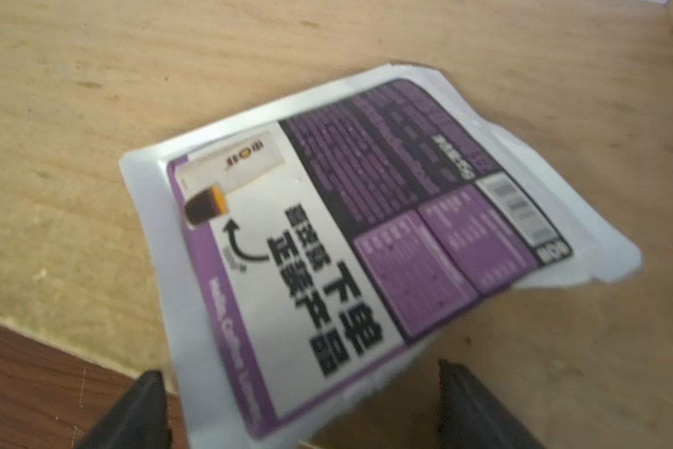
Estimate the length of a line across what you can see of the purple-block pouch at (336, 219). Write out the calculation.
True size ≈ 8.2 cm
Edge pixels: (272, 102), (412, 357)
Apparent size = √((412 - 272)² + (357 - 102)²) = 291 px
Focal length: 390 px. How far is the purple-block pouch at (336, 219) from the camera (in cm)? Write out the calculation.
Distance from the camera = focal length · true size / apparent size = 390 · 8.2 / 291 = 11.0 cm
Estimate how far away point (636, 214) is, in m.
0.117
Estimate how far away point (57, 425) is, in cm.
48.1
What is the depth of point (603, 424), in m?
0.088
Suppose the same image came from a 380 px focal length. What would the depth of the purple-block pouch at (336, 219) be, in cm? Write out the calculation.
Distance from the camera = focal length · true size / apparent size = 380 · 8.2 / 291 = 10.7 cm
